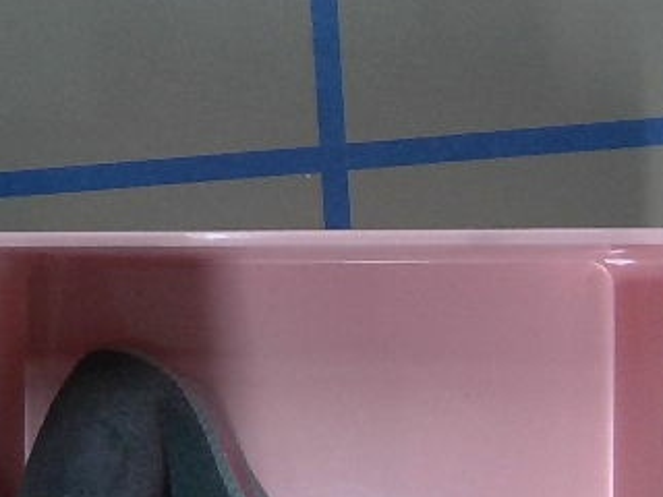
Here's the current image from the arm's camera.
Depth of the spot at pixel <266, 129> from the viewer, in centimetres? It's 37 cm away.
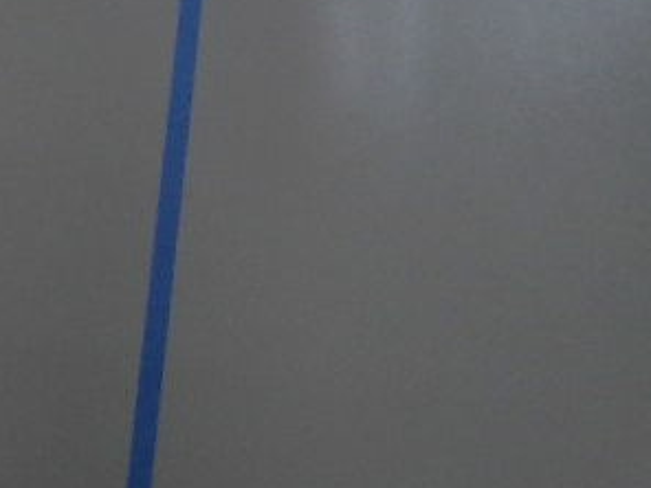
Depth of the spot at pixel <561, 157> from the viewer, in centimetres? It's 48 cm away.
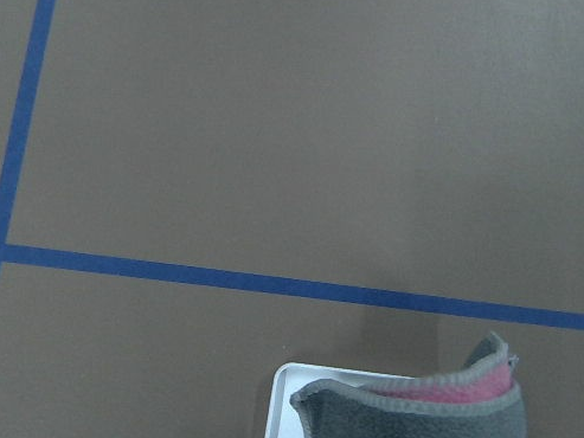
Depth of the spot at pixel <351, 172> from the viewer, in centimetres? It's 34 cm away.
